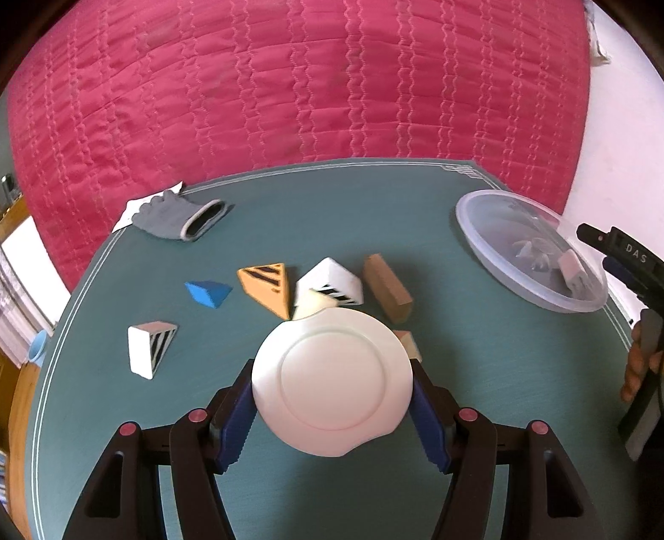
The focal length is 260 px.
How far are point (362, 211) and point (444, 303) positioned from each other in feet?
0.552

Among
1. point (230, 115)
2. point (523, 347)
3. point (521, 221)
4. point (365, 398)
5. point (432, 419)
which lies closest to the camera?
point (432, 419)

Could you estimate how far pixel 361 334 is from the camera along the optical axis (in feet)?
0.347

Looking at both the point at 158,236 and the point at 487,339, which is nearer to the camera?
the point at 487,339

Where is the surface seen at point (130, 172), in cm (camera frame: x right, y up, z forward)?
(-42.1, 21.7, 40.1)

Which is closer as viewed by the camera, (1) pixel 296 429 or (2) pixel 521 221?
(1) pixel 296 429

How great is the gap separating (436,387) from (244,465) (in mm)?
127

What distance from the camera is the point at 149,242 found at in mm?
316

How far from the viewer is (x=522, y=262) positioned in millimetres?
247

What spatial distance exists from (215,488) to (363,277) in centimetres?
21.1

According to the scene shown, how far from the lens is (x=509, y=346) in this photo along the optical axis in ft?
0.571

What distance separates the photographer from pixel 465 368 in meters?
0.166

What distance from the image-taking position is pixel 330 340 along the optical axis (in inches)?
4.10

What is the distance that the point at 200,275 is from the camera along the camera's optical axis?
0.255 m

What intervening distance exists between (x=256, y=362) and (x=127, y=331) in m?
0.208

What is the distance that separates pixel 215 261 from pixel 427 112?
0.484 m

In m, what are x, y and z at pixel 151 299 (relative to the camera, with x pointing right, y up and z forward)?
(-0.195, -0.027, 0.233)

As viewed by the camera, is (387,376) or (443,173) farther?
(443,173)

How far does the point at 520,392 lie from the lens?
143 mm

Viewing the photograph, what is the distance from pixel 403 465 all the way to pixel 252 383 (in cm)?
10.7

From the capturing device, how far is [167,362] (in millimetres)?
177

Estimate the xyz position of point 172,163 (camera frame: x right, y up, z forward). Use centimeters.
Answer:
(-31.6, 21.9, 42.2)

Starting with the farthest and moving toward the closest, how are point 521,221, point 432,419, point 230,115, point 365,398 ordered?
1. point 230,115
2. point 521,221
3. point 365,398
4. point 432,419
